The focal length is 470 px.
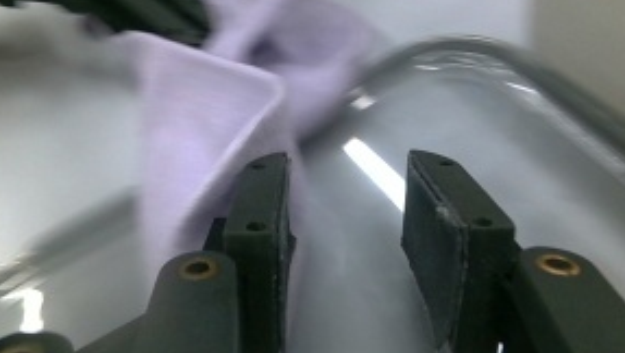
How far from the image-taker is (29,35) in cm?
23.6

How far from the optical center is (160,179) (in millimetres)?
105

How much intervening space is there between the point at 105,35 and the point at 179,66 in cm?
12.8

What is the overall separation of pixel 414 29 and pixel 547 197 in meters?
0.08

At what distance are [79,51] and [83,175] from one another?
0.262ft

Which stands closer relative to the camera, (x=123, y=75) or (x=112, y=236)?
(x=112, y=236)

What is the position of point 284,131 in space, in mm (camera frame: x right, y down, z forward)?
(-7, -11, 111)

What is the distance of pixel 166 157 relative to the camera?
0.11m

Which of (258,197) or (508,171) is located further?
(508,171)

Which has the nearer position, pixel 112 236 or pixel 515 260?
pixel 515 260

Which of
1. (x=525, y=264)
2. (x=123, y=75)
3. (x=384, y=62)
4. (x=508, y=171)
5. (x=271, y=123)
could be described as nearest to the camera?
(x=525, y=264)

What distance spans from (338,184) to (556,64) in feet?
0.24

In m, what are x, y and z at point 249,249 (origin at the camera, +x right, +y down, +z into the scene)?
(-0.010, 0.011, 0.072)

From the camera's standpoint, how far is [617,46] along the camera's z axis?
0.377ft

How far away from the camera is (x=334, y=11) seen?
16.3 centimetres

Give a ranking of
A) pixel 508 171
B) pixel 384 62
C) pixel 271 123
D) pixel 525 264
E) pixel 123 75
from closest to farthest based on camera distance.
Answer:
pixel 525 264
pixel 271 123
pixel 508 171
pixel 384 62
pixel 123 75

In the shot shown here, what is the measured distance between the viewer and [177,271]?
0.07 meters

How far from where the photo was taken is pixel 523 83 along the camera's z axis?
0.14 m

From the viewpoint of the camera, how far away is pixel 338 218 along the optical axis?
135 mm

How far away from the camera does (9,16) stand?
0.25m

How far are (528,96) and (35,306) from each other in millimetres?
161

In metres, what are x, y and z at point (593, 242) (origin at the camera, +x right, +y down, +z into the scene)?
(0.068, 0.016, 0.115)

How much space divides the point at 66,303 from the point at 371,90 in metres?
0.12
